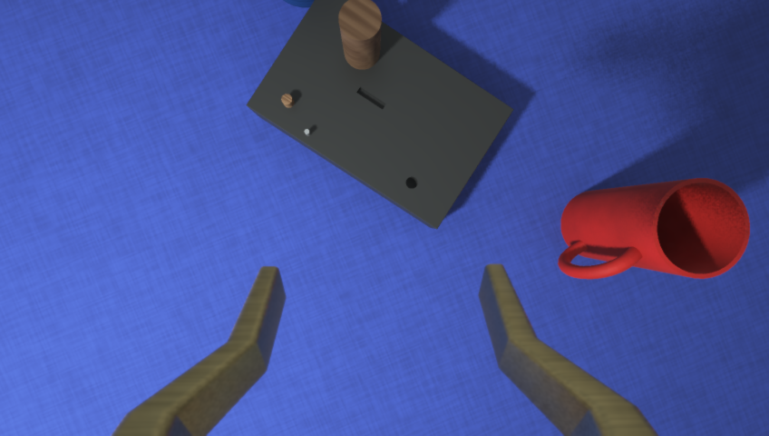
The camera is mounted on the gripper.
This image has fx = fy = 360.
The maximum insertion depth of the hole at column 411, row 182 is 1 cm.
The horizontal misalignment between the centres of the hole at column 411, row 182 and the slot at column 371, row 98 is 8 cm.
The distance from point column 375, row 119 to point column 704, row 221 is 26 cm.
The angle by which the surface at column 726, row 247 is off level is 90 deg.
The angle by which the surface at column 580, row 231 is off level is 90 deg.
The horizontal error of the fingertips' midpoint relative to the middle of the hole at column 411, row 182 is 6 cm.
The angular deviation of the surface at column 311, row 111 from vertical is 90 deg.
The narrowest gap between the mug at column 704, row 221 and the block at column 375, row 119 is 10 cm.
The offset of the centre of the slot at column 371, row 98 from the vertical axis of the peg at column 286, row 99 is 7 cm.
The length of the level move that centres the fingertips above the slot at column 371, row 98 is 12 cm.
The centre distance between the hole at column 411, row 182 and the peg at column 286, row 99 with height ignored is 12 cm.
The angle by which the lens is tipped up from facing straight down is 2 deg.
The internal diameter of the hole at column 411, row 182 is 1 cm.
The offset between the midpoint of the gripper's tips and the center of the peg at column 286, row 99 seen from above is 14 cm.
